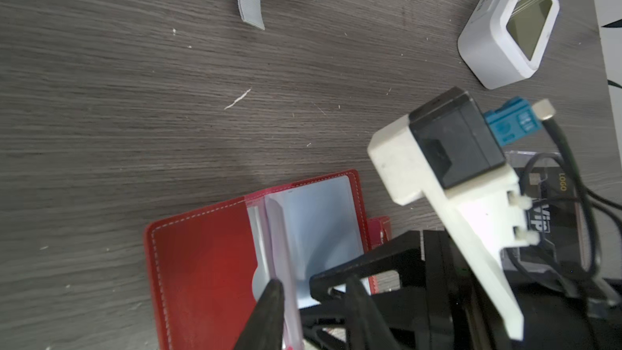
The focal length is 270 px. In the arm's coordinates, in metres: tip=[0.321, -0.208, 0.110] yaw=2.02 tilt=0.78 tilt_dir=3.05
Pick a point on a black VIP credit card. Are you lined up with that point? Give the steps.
Black VIP credit card: at (541, 215)
Where the gripper would land if lowered vertically: (245, 257)
Offset right in the picture ≈ 0.260 m
Offset up in the picture ≈ 0.020 m
Picture right, in the arm's axes = (cos(yaw), sin(yaw)) = (cos(2.02), sin(2.02)) = (-0.434, 0.901)
Picture up, in the arm's axes = (-sin(yaw), cos(yaw)) = (-0.901, -0.434)
Move = offset right · picture right + offset up · picture up = 0.260 · (-0.434, 0.901) + 0.020 · (-0.901, -0.434) = (-0.131, 0.226) m
Goal = tip + move = (0.321, -0.208) + (-0.131, 0.226) = (0.190, 0.018) m
Length of the move = √((-0.131)² + 0.226²) = 0.261 m
Lined up (within 0.02 m)? 0.261 ≥ 0.02, so no
